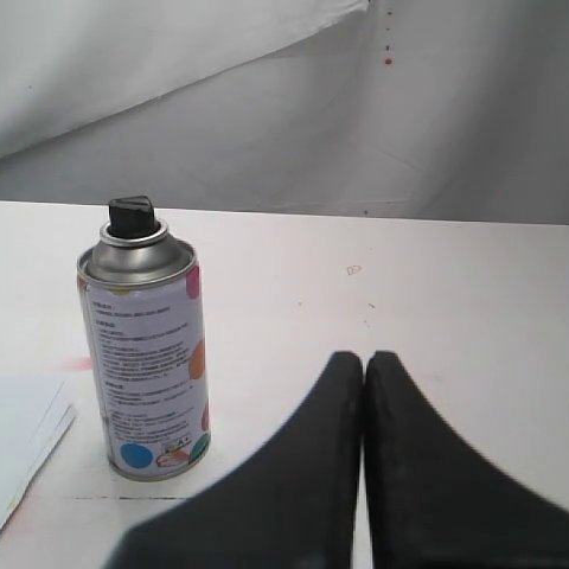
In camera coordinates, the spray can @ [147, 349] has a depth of 30.3 centimeters.
